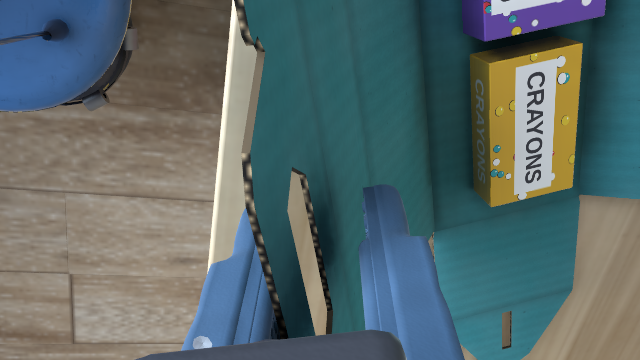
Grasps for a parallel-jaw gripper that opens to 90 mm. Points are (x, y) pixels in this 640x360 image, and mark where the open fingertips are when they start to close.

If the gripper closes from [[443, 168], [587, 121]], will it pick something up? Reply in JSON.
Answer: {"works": true}

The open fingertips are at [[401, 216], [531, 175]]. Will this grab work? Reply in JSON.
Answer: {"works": false, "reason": "finger_hits_object"}

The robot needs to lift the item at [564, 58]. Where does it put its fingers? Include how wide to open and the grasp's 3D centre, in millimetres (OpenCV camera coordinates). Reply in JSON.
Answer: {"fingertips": [[440, 142], [589, 92]], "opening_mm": 81, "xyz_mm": [98, -32, 254]}

